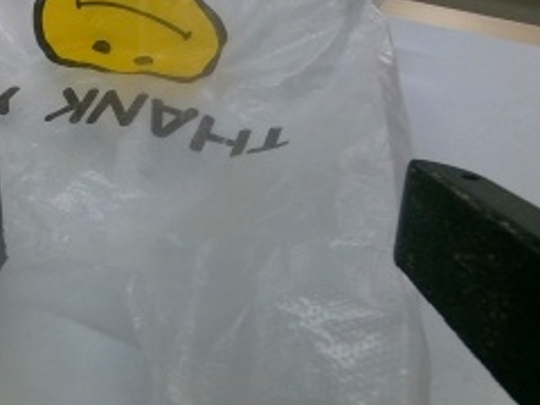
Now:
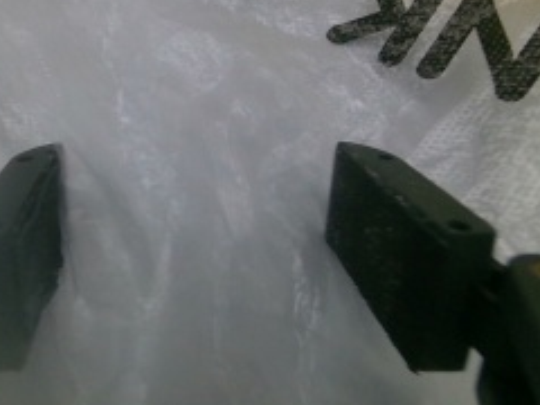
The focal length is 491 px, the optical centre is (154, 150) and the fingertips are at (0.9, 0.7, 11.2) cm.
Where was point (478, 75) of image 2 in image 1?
[110, 118]
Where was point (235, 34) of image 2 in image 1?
out of view
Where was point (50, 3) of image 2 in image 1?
out of view
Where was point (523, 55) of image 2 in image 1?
[128, 110]
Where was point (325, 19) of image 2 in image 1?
[43, 114]
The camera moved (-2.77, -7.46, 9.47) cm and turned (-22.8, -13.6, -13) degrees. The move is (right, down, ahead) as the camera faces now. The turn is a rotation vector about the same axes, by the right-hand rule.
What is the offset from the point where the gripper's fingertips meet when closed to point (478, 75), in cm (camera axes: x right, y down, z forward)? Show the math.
Match in image 1: (110, 118)
Lens distortion: small
With the camera's turn undone = (110, 118) rotated by (22.8, 13.6, 13) degrees = (264, -92)
Parallax in x = 264 − 478 = -214 px
Pixels from centre = 264 − 154 = 110 px
Depth = (focal length × move right − pixels from centre × move ahead) / parallax = (491 × (-2.77) − 110 × 9.47) / (-214) = (-1360.07 − 1041.7) / (-214) = -2401.77 / (-214) = 11.2 cm
Right of the camera = (x − centre x) × depth / focal length = (478 − 154) × 11.2 / 491 = 7.4 cm
Down from the camera = (y − centre y) × depth / focal length = (75 − 150) × 11.2 / 491 = -1.7 cm
Offset = (right, down, depth) − fingertips = (7.4, -1.7, 11.2) − (0.9, 0.7, 11.2) = (6.5, -2.4, 0.0) cm
Between the fingers? no
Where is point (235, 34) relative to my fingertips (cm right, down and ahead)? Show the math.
Match in image 1: out of view, so can't triangulate
Depth by eye ≈ 11.9 cm
Right of the camera = (x − centre x) × depth / focal length = (235 − 154) × 11.9 / 491 = 2.0 cm
Down from the camera = (y − centre y) × depth / focal length = (34 − 150) × 11.9 / 491 = -2.8 cm
Offset = (right, down, depth) − fingertips = (2.0, -2.8, 11.9) − (0.9, 0.7, 11.2) = (1.1, -3.5, 0.7) cm
Between the fingers? no
